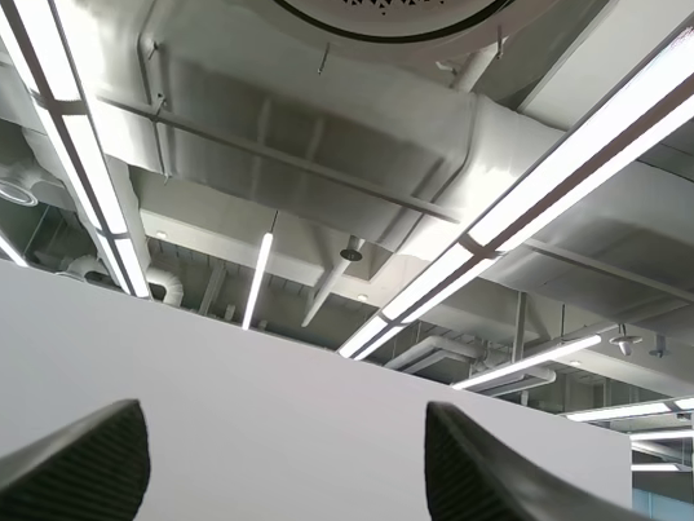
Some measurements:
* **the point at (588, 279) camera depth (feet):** 8.0
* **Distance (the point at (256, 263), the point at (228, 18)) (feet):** 7.1
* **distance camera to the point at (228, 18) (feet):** 6.5
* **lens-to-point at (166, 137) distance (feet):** 7.9
